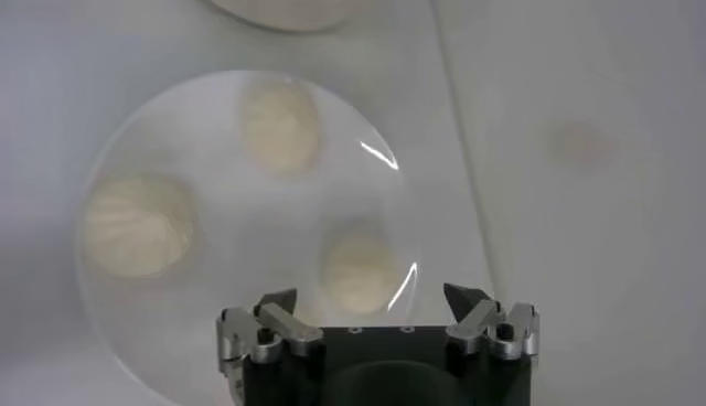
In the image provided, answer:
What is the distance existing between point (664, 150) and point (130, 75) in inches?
18.98

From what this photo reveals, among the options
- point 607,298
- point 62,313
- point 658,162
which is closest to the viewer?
point 62,313

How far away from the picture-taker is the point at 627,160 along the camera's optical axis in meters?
0.349

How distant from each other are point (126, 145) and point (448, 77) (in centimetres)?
41.5

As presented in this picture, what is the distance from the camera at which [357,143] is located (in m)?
0.407

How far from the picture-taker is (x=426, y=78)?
498 mm

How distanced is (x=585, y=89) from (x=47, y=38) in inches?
19.61

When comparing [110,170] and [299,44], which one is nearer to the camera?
[110,170]

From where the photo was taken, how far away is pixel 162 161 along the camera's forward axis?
309 millimetres

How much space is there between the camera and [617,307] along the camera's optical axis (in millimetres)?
369

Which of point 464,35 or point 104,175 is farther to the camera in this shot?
point 464,35

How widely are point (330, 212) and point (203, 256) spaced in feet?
0.435

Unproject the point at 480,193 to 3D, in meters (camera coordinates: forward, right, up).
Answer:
(0.507, 0.174, 0.023)

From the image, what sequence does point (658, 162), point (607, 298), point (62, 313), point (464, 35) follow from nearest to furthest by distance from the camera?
point (62, 313)
point (658, 162)
point (607, 298)
point (464, 35)

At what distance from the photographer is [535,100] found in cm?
42.3

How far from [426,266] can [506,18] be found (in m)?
0.321

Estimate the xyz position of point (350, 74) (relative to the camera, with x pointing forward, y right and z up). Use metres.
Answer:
(0.436, -0.006, 0.163)

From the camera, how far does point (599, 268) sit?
1.248 feet

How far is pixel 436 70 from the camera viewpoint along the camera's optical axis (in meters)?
0.511

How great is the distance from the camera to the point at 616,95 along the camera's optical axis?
1.156 feet

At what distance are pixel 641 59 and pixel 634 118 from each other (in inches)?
2.11

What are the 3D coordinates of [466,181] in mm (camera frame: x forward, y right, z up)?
(499, 152, 39)

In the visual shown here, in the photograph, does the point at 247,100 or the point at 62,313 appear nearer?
the point at 62,313
